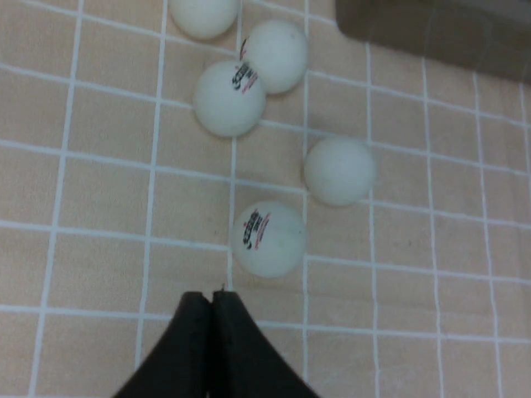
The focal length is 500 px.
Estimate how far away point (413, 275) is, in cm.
31.2
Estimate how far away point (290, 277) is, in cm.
28.2
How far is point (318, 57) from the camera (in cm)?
32.4
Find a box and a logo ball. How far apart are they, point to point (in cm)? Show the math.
Box: at (446, 33), depth ≈ 30.3 cm
Logo ball: at (269, 239), depth ≈ 24.3 cm
Gap across the image ≈ 16.6 cm
Depth gap = 30.3 - 24.3 = 6.0 cm
Distance = sqrt(gap across the image^2 + depth gap^2) = sqrt(16.6^2 + 6.0^2) = 17.7 cm
